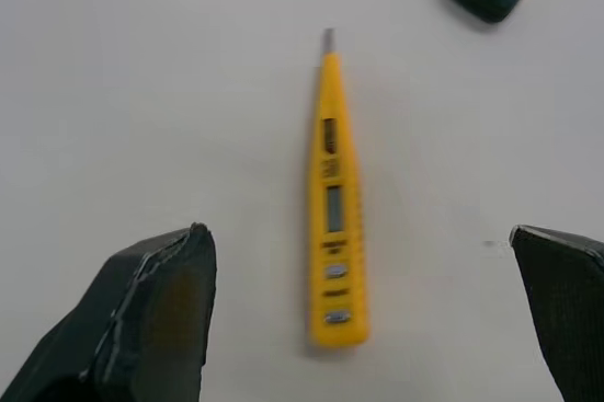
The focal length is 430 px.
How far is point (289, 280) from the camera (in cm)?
13.7
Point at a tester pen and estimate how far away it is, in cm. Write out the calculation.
Location: (337, 215)
Edge pixels: (308, 189), (359, 188)
Span in pixels = √((359 - 308)² + (189 - 188)²) = 51 px
Real span ≈ 1.7 cm
Depth = focal length · real span / span in pixels = 430 · 1.7 / 51 = 14.3 cm
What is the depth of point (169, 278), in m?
0.070
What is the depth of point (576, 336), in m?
0.076
